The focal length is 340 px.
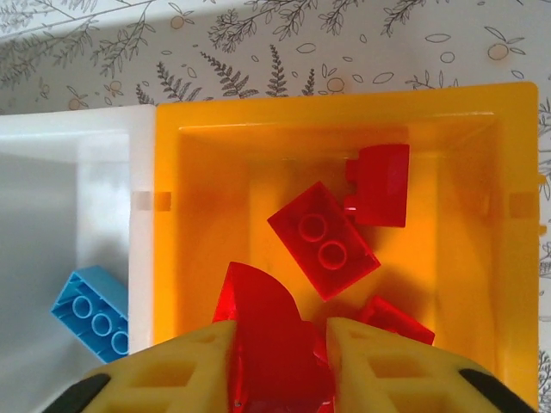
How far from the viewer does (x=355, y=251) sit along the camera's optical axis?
0.508 ft

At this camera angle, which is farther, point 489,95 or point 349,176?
point 349,176

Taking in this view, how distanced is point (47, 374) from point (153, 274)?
0.148 metres

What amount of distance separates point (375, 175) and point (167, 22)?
0.162 m

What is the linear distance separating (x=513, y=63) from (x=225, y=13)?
155 millimetres

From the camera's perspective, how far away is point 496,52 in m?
0.162

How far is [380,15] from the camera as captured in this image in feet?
0.573

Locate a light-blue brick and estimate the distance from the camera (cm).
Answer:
[90,311], 19.0 cm

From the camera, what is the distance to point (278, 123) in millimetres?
110

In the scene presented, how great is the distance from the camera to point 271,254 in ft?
0.613

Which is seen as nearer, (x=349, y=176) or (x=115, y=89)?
(x=349, y=176)

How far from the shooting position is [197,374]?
63mm

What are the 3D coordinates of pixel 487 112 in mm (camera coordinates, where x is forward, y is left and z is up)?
(96, -60, 27)

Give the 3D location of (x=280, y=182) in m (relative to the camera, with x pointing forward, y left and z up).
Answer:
(0.185, -0.001, 0.013)

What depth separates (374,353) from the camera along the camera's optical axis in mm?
70

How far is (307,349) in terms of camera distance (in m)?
0.088

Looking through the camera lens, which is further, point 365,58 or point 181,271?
point 365,58

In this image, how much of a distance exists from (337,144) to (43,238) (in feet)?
0.594
